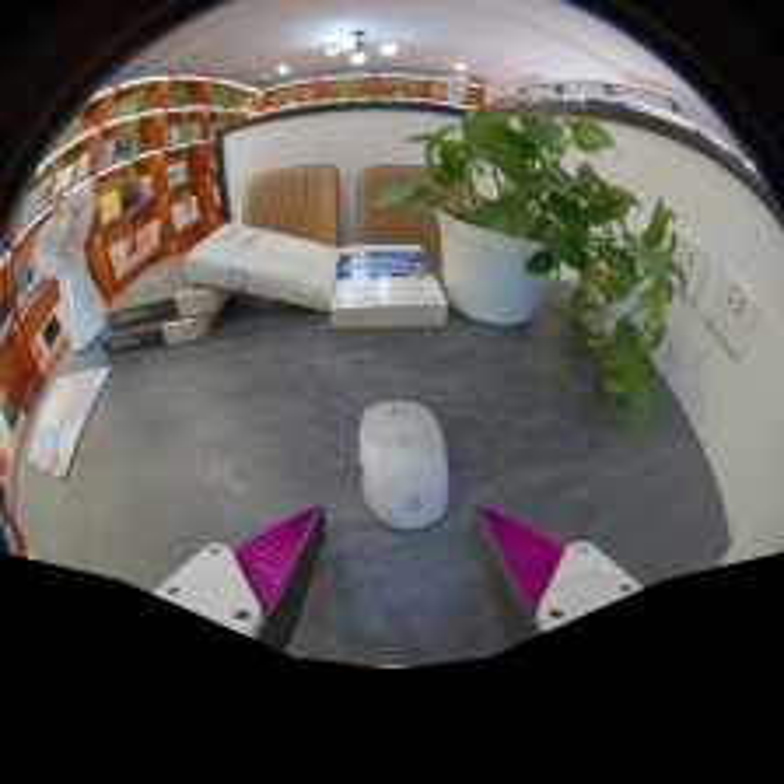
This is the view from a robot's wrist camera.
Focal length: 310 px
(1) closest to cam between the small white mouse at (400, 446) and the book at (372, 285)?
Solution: the small white mouse
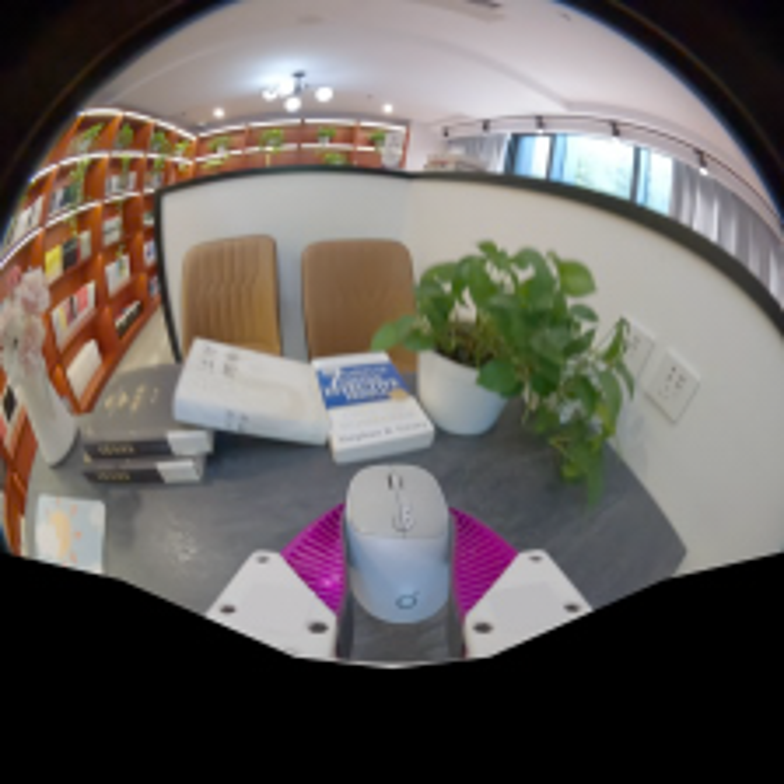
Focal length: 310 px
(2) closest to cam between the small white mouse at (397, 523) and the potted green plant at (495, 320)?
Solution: the small white mouse
